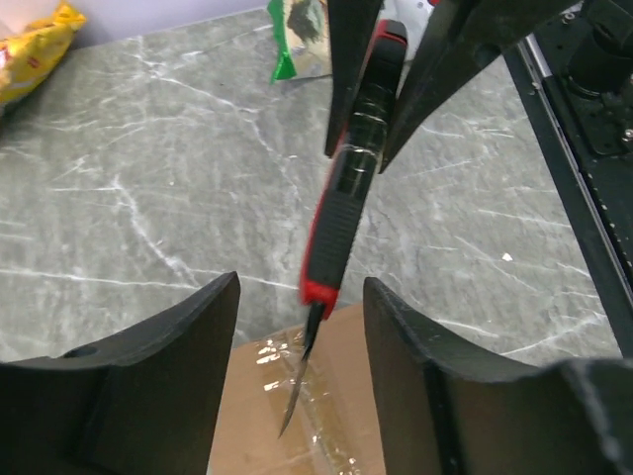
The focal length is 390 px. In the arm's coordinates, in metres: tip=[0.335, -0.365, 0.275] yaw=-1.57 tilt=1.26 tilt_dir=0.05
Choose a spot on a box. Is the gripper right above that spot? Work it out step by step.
Box: at (330, 437)
Spot straight below the gripper: (299, 285)
Error right in the picture ≈ -0.009 m, after correcting for the viewing angle (in raw pixels, the point is right of the landing spot)
Error up in the picture ≈ -0.068 m
Picture right, in the arm's axes = (cos(yaw), sin(yaw)) = (cos(-1.57), sin(-1.57)) = (0.001, -1.000)
Picture up, in the arm's axes = (-sin(yaw), cos(yaw)) = (1.000, 0.001)
Move = error right × picture right + error up × picture up = -0.009 × (0.001, -1.000) + (-0.068) × (1.000, 0.001) = (-0.068, 0.009) m
New position = tip + move = (0.335, -0.365) + (-0.068, 0.009) = (0.267, -0.356) m
Length of the move = √((-0.068)² + 0.009²) = 0.069 m
Lined up (within 0.02 m)? 0.069 ≥ 0.02, so no
